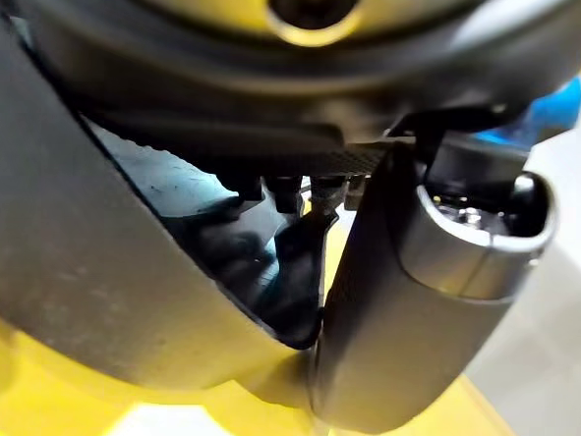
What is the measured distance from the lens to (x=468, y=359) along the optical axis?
0.066 metres

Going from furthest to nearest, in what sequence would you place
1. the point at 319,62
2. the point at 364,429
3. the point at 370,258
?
the point at 364,429, the point at 370,258, the point at 319,62

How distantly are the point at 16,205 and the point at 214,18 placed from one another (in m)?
0.057

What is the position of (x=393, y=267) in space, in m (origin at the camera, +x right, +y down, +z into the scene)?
(0.021, 0.010, 0.059)

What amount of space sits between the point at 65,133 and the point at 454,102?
0.220ft

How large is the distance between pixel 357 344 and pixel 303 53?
0.213 feet

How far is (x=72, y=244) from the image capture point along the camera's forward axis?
0.068 meters

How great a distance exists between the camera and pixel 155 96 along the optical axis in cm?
5.5

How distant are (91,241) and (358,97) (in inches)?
2.44

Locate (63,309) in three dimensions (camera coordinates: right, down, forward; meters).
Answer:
(-0.056, 0.023, 0.076)

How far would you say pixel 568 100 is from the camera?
0.049 meters

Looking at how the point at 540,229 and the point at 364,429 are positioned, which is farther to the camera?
the point at 364,429

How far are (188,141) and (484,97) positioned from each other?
0.055 m

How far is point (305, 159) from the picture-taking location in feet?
0.242

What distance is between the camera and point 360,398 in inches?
3.21

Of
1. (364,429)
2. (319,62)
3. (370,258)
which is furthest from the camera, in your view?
(364,429)

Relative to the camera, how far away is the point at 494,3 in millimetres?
38

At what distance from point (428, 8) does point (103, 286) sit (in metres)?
0.081

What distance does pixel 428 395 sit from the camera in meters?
0.075

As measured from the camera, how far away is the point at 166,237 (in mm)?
65

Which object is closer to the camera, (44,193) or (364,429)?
(44,193)

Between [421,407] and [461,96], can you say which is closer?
[461,96]

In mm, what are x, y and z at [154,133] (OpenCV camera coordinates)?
(-27, -17, 63)
